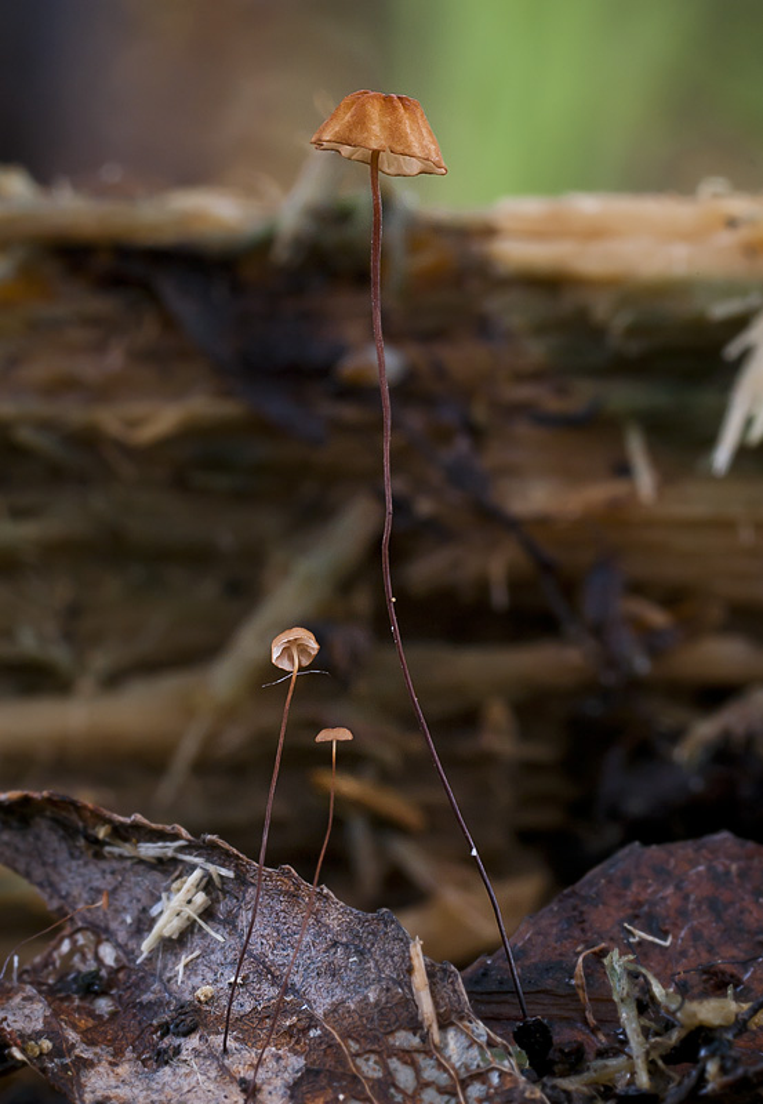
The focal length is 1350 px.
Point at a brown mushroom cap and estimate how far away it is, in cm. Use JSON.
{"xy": [382, 134], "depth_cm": 9.7}
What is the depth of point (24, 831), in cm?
11.1
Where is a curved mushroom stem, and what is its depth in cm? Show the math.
Location: (385, 559)
Edges: (371, 159), (523, 1014)
Size in the image = sqrt((523 - 371)**2 + (1014 - 159)**2) = 868 px
Real size ~ 6.5 cm
Depth = focal length * real size / size in the image = 1350 * 6.5 / 868 = 10.1 cm
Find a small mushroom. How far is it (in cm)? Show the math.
Location: (289, 660)
Edges: (226, 1049), (297, 627)
Size in the image = sqrt((297 - 226)**2 + (1049 - 627)**2) = 428 px
Real size ~ 3.5 cm
Depth = focal length * real size / size in the image = 1350 * 3.5 / 428 = 11.0 cm
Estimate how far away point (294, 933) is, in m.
0.10
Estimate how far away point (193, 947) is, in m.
0.10
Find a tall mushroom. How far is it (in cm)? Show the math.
Location: (400, 152)
Edges: (366, 90), (524, 1014)
Size in the image = sqrt((524 - 366)**2 + (1014 - 90)**2) = 937 px
Real size ~ 6.8 cm
Depth = focal length * real size / size in the image = 1350 * 6.8 / 937 = 9.8 cm
